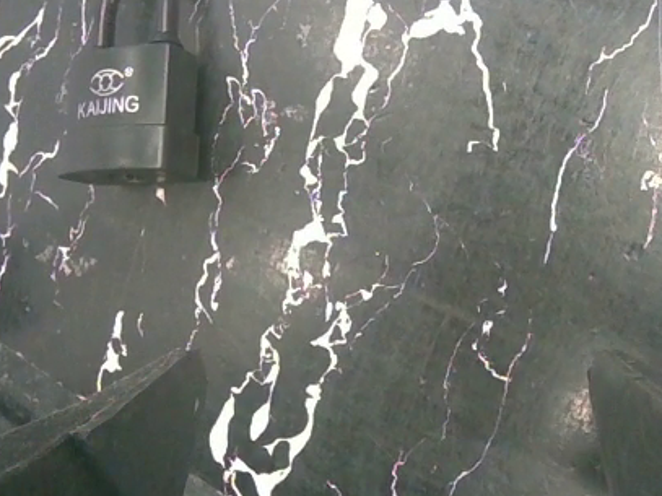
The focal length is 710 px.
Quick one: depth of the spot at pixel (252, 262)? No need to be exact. 268 mm
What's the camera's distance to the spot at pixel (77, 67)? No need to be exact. 284 mm
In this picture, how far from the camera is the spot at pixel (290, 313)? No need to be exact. 259 mm
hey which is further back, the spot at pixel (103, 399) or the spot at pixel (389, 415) The spot at pixel (389, 415)
